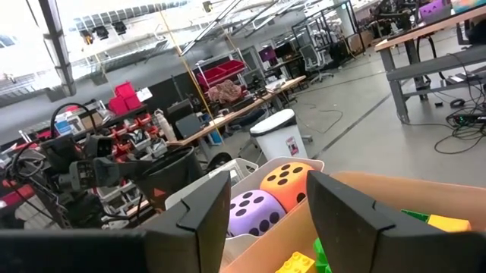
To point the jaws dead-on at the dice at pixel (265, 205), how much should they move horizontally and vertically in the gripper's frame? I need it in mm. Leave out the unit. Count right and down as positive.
(18, 149)
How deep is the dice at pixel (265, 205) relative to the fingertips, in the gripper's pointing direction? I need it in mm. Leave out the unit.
189
